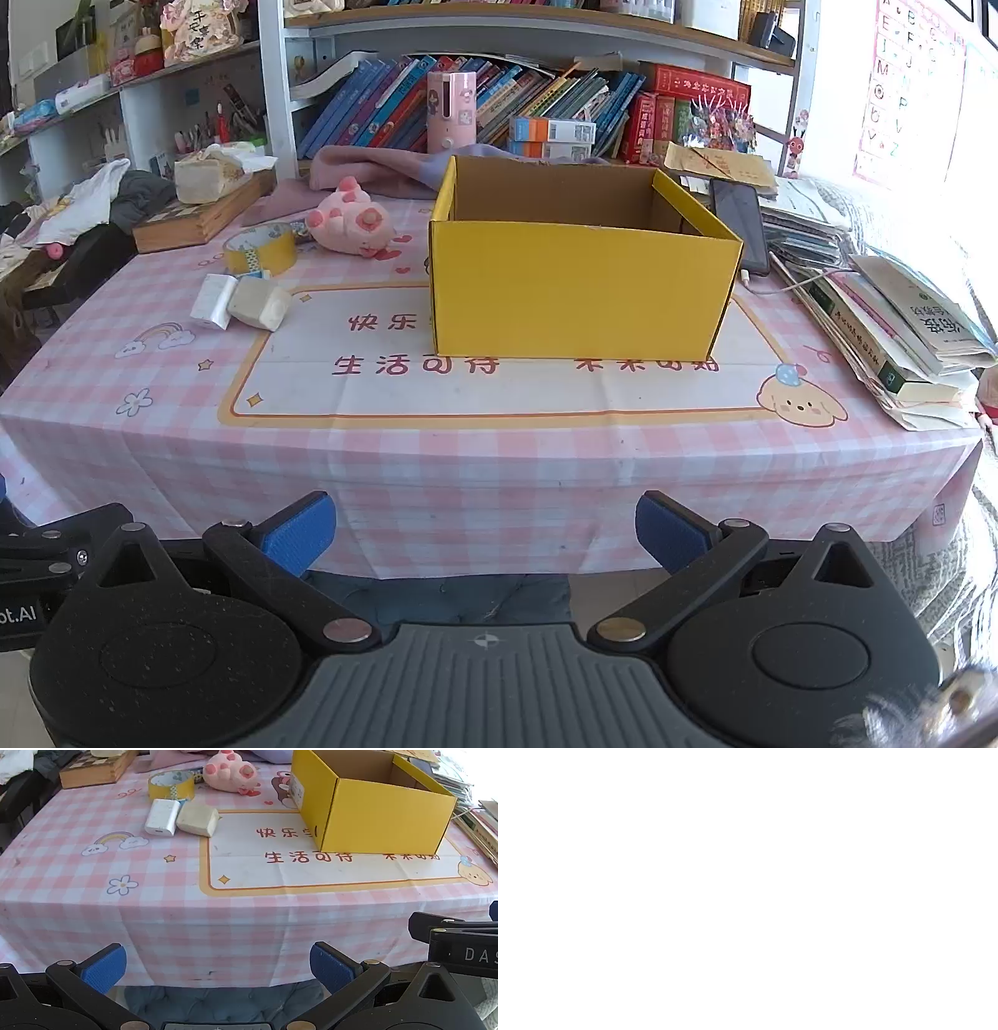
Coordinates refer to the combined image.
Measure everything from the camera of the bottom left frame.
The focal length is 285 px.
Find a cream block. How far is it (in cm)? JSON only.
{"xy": [198, 819], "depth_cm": 40.7}
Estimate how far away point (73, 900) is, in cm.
32.3
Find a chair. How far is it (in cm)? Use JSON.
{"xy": [20, 796], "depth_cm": 58.5}
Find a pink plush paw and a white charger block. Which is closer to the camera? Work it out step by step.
Pink plush paw: pixel (229, 771), depth: about 50.8 cm
White charger block: pixel (162, 816), depth: about 40.8 cm
Compare the depths: 40.8 < 50.8
Answer: white charger block
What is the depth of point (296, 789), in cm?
49.6
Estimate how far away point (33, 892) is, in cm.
33.1
